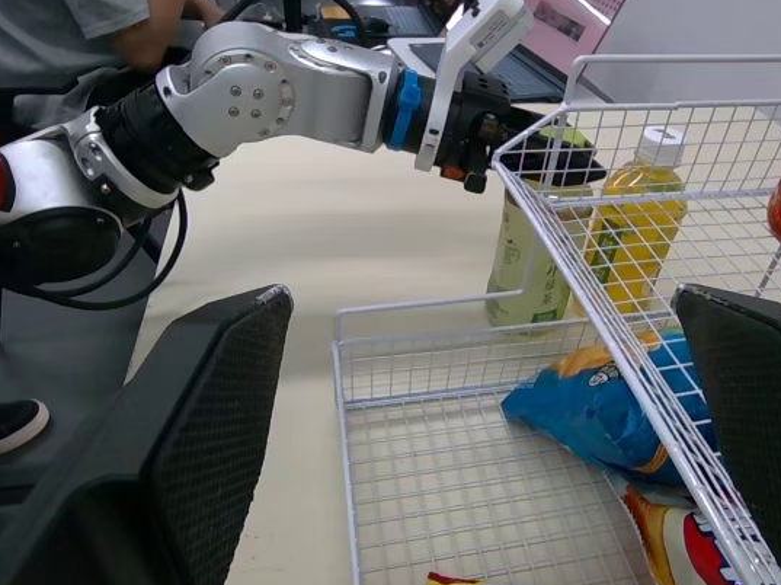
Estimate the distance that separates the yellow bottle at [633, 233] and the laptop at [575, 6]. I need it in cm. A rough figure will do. 88 cm
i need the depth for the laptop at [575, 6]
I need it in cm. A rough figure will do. 110 cm
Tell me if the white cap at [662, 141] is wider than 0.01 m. Yep
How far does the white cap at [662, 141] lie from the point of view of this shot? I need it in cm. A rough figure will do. 35 cm
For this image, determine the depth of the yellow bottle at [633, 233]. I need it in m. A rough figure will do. 0.37 m
